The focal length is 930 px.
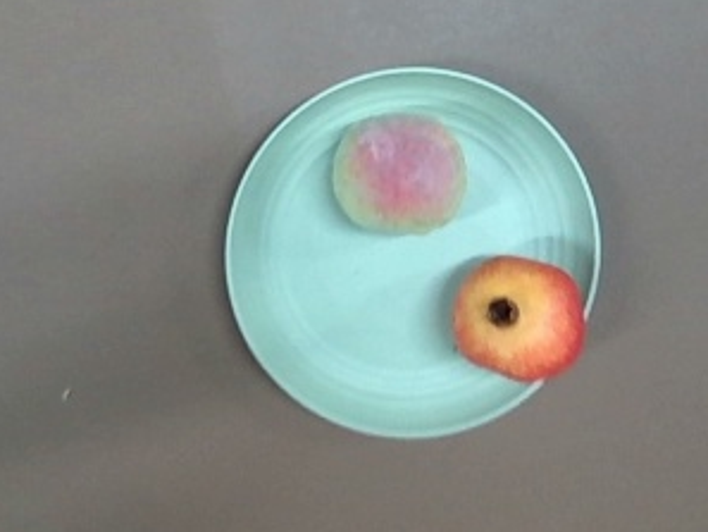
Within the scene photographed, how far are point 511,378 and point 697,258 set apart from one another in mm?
151

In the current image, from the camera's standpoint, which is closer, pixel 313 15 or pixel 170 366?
pixel 313 15

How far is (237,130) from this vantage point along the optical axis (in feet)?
1.843

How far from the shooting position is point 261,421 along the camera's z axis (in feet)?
1.966

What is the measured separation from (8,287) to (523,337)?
0.319 metres

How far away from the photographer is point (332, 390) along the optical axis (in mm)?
584

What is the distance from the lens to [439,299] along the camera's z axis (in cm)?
58.2

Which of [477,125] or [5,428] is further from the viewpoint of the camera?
[5,428]

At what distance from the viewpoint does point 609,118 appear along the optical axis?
0.566m

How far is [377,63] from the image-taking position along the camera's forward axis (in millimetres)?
557

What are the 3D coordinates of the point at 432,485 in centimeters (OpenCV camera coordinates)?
(5.1, 14.4, 61.1)

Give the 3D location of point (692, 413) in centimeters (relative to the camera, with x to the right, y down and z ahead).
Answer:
(21.9, 9.6, 60.5)

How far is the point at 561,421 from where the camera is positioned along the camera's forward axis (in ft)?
1.982

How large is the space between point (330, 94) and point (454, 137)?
7.8cm

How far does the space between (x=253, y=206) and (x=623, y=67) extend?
0.240 m

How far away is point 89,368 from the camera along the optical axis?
58.9cm

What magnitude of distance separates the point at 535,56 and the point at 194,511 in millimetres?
364

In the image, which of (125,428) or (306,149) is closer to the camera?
(306,149)

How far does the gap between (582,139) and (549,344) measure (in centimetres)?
13.5

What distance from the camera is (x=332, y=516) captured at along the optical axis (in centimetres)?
61.3

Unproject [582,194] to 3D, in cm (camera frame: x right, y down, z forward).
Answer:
(13.8, -4.3, 55.9)
